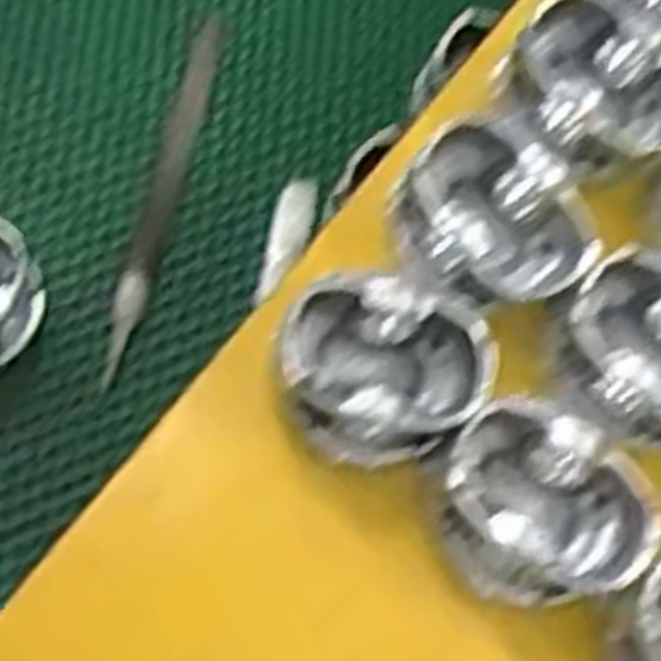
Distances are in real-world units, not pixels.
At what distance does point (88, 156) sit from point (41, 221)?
4.8cm

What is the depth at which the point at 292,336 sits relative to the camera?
51.3 centimetres

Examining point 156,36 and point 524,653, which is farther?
point 156,36

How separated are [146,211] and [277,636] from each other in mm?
290

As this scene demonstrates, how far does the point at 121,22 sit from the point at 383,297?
0.326m

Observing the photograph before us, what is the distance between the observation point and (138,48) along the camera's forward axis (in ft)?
2.409

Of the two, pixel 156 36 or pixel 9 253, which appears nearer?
pixel 9 253

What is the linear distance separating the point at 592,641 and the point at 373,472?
0.367 ft

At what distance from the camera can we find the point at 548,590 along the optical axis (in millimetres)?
517

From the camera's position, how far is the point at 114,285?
0.695m

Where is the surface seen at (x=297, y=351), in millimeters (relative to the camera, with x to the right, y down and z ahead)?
(-14, 8, 515)

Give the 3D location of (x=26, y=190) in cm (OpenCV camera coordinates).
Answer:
(-17.7, -8.1, 70.4)

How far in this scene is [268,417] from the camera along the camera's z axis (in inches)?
20.25

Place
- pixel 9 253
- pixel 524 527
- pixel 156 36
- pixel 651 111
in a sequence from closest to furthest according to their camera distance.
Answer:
pixel 524 527 → pixel 651 111 → pixel 9 253 → pixel 156 36

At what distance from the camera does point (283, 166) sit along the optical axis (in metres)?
0.734

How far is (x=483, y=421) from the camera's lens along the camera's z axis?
52.4 centimetres

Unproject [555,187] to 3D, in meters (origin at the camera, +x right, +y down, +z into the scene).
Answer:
(0.094, -0.062, 0.540)

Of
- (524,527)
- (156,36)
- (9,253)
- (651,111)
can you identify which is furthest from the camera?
(156,36)

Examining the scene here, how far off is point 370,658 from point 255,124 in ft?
1.124

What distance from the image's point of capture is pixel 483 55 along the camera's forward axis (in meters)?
0.588

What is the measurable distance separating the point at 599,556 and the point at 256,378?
15.2 centimetres

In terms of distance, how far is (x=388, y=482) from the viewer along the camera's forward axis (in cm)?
53.3
